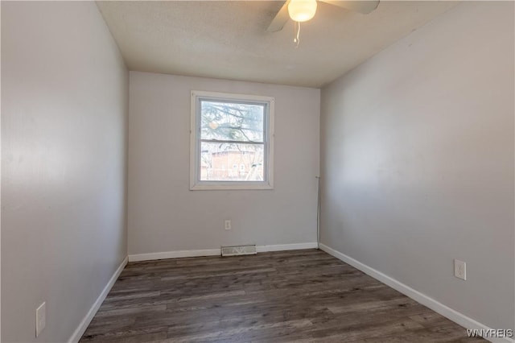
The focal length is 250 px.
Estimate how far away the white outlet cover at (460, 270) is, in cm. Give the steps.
Opposite edges: (460, 260), (460, 279)
Actual span ≈ 13.9 cm
Apparent span = 279 - 260 = 19 px
Depth = focal length · actual span / apparent span = 250 · 13.9 / 19 = 182.9 cm
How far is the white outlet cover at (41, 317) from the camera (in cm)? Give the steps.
Opposite edges: (45, 301), (36, 337)
Actual span ≈ 17.2 cm
Apparent span = √((45 - 36)² + (337 - 301)²) = 37 px
Depth = focal length · actual span / apparent span = 250 · 17.2 / 37 = 116.2 cm
